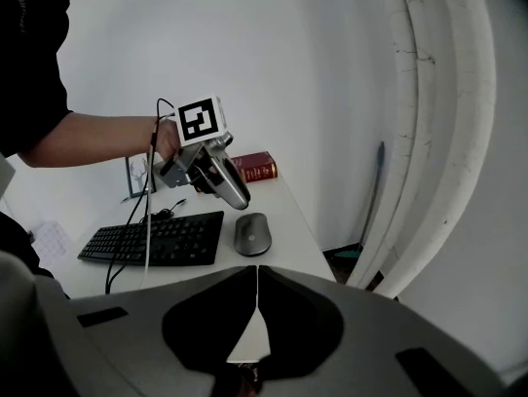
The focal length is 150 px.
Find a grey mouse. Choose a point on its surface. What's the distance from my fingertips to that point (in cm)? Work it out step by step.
Where the fingertips would meet: pixel (251, 264), depth ~ 10.7 cm
Grey mouse: pixel (251, 233), depth ~ 24.3 cm
Forward = object depth - fingertip depth = 24.3 - 10.7 = 13.6 cm
Right of the fingertips ~ -0.8 cm
Down from the fingertips ~ 1.2 cm
Straight-line distance = sqrt(forward**2 + right**2 + down**2) = sqrt(13.6**2 + (-0.8)**2 + 1.2**2) = 13.7 cm
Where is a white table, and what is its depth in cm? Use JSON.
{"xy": [282, 212], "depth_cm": 30.7}
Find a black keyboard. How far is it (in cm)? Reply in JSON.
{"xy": [156, 239], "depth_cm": 25.7}
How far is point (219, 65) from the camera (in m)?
0.432
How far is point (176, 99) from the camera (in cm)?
47.3
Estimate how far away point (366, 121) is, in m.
0.552
